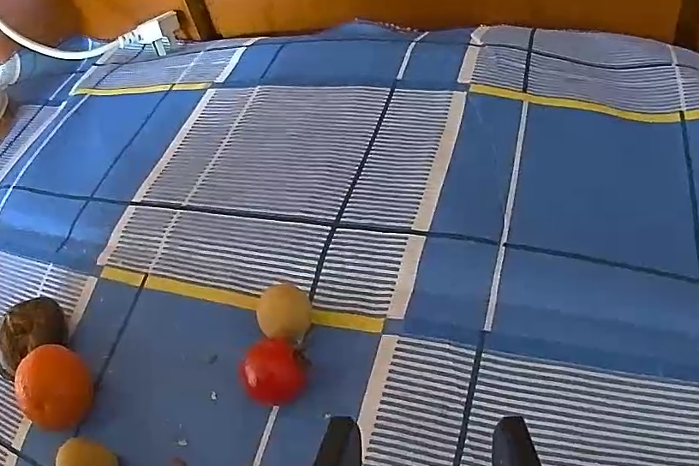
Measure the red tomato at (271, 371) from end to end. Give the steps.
True span: about 2.6 cm
Opposite edges: (271, 338), (271, 404)
Span in the image = 404 - 338 = 66 px
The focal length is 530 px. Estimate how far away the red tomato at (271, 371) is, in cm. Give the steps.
Distance from the camera = focal length * true span / span in the image = 530 * 2.6 / 66 = 20.9 cm
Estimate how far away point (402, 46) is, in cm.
31.9
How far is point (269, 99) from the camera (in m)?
0.31
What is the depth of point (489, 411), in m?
0.20
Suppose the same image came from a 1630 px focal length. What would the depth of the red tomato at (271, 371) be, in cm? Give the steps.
Distance from the camera = focal length * true span / span in the image = 1630 * 2.6 / 66 = 64.2 cm
